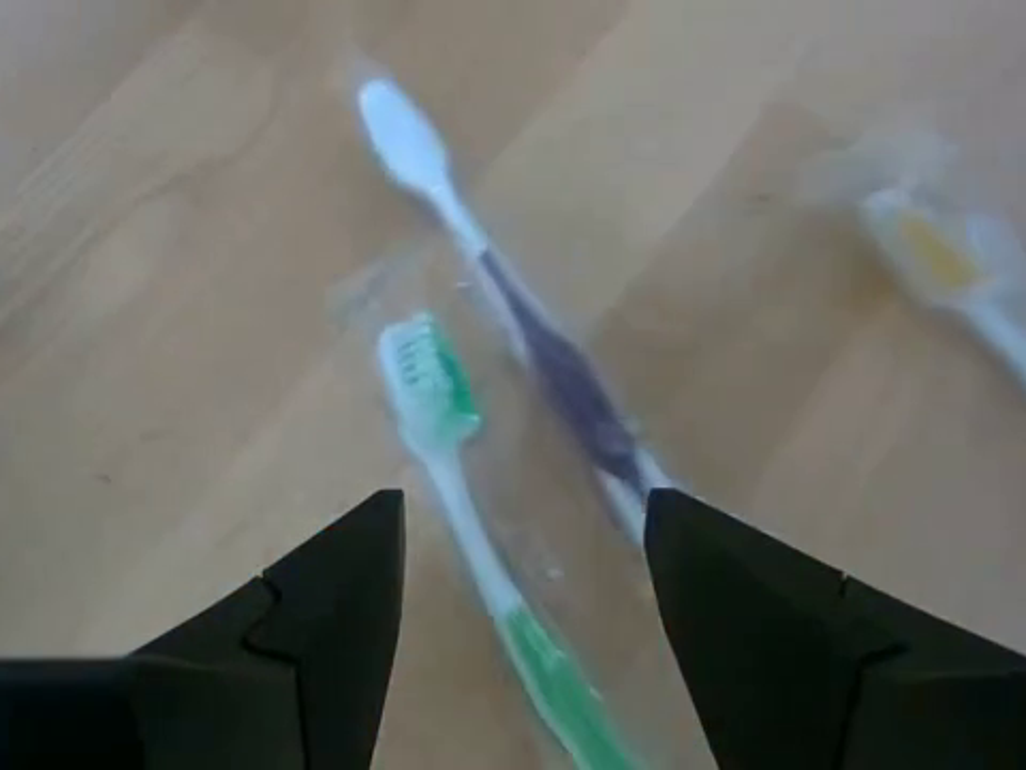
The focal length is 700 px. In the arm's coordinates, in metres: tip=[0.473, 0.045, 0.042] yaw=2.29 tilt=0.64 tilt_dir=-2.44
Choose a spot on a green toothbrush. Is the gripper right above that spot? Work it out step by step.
Green toothbrush: pixel (454, 497)
Going straight down, the gripper lands at: (504, 535)
Offset right in the picture ≈ -0.011 m
Offset up in the picture ≈ 0.008 m
Picture right, in the arm's axes = (cos(yaw), sin(yaw)) = (cos(2.29), sin(2.29)) = (-0.659, 0.752)
Picture up, in the arm's axes = (-sin(yaw), cos(yaw)) = (-0.752, -0.659)
Move = offset right · picture right + offset up · picture up = -0.011 · (-0.659, 0.752) + 0.008 · (-0.752, -0.659) = (0.001, -0.014) m
Target = tip + move = (0.473, 0.045) + (0.001, -0.014) = (0.474, 0.031) m
Length of the move = √(0.001² + (-0.014)²) = 0.014 m
Lined up (within 0.02 m)? 0.014 < 0.02, so yes
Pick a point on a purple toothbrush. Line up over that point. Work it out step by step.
Purple toothbrush: pixel (507, 321)
Going straight down, the gripper lands at: (504, 535)
Offset right in the picture ≈ 0.000 m
Offset up in the picture ≈ 0.044 m
Picture right, in the arm's axes = (cos(yaw), sin(yaw)) = (cos(2.29), sin(2.29)) = (-0.659, 0.752)
Picture up, in the arm's axes = (-sin(yaw), cos(yaw)) = (-0.752, -0.659)
Move = offset right · picture right + offset up · picture up = 0.000 · (-0.659, 0.752) + 0.044 · (-0.752, -0.659) = (-0.033, -0.029) m
Target = tip + move = (0.473, 0.045) + (-0.033, -0.029) = (0.440, 0.016) m
Length of the move = √((-0.033)² + (-0.029)²) = 0.044 m
Lined up before moving (within 0.02 m)? 0.044 ≥ 0.02, so no
